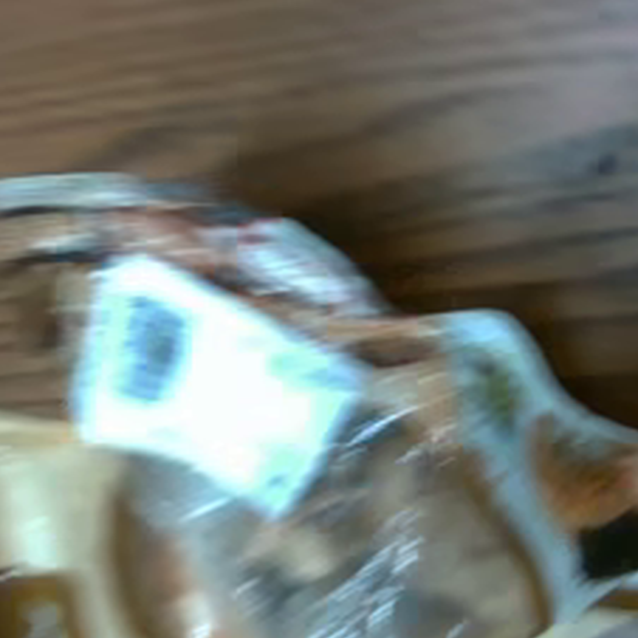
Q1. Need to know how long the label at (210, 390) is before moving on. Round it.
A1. 0.05 m

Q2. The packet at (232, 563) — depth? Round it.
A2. 0.19 m

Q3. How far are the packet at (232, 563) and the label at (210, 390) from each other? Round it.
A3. 0.04 m

